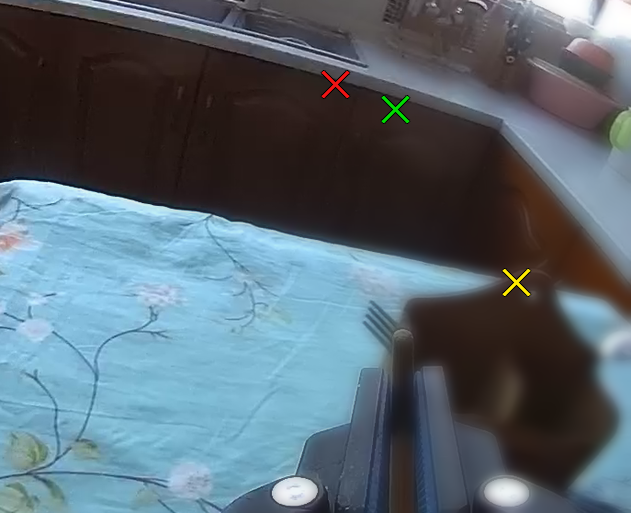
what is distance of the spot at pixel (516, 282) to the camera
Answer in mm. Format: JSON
{"result_mm": 334}
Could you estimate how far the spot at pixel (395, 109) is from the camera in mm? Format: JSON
{"result_mm": 1262}
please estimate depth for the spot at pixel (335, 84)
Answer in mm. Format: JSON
{"result_mm": 1224}
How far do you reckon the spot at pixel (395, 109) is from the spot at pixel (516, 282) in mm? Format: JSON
{"result_mm": 994}
